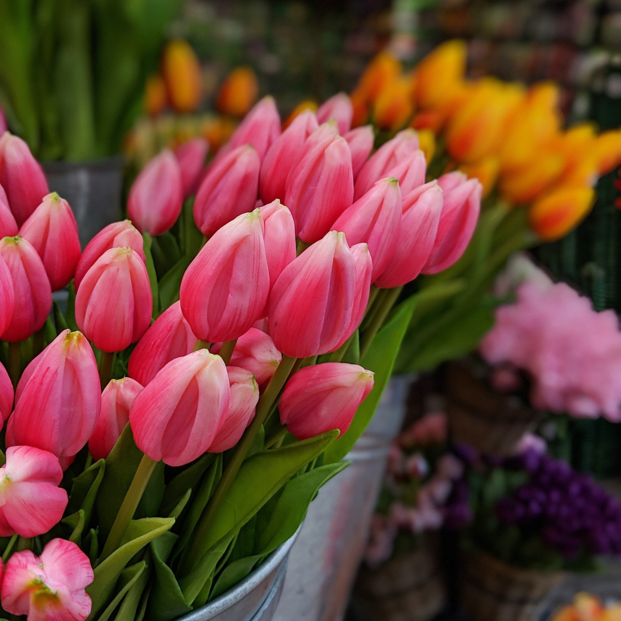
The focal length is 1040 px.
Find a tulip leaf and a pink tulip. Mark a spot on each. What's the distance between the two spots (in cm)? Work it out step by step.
Tulip leaf: at (250, 500), depth ≈ 43.5 cm
Pink tulip: at (228, 281), depth ≈ 39.5 cm
Difference in the image plane ≈ 9.1 cm
Depth difference = 43.5 - 39.5 = 4.0 cm
Straight-line distance = √(difference in the image plane² + depth difference²) = √(9.1² + 4.0²) = 9.9 cm
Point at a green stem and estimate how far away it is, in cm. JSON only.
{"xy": [235, 464], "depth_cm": 43.8}
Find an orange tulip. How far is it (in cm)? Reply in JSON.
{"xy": [482, 119], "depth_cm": 72.8}
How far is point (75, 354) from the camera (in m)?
0.394
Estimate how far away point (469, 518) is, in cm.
102.1
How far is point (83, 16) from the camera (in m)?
0.725
